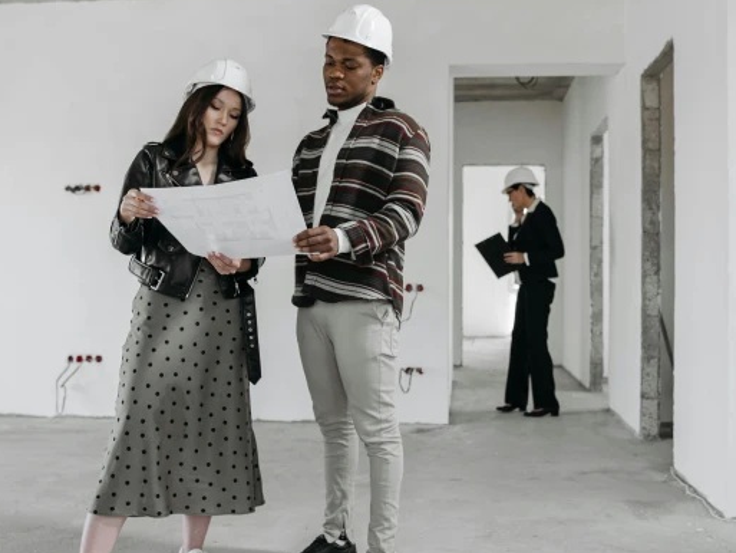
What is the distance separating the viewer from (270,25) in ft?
15.3

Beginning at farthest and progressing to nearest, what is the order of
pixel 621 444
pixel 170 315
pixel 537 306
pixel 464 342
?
pixel 464 342
pixel 537 306
pixel 621 444
pixel 170 315

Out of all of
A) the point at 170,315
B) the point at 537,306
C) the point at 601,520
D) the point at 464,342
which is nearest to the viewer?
the point at 170,315

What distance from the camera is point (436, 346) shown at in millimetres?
4525

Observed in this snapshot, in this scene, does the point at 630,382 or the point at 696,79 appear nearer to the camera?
the point at 696,79

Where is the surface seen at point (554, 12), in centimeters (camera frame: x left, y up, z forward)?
(-108, 152, 453)

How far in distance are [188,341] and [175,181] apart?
38cm

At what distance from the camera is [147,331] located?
6.07ft

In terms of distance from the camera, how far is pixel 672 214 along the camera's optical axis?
4211 millimetres

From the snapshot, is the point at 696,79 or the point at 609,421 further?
the point at 609,421

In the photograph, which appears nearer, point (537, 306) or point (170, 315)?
point (170, 315)

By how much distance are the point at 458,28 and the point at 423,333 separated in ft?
5.85

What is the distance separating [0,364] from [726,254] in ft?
13.5

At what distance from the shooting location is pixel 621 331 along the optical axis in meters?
4.53

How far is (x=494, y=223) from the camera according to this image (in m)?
12.7

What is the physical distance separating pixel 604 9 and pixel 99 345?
3.56 meters

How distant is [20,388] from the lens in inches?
189

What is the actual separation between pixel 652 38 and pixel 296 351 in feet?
8.29

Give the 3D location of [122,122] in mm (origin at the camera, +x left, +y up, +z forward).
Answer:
(1463, 916, 4766)

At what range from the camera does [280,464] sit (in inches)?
138

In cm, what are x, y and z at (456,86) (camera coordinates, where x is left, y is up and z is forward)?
(-79, 166, 692)

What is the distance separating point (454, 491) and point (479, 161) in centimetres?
502

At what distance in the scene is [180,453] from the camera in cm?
187
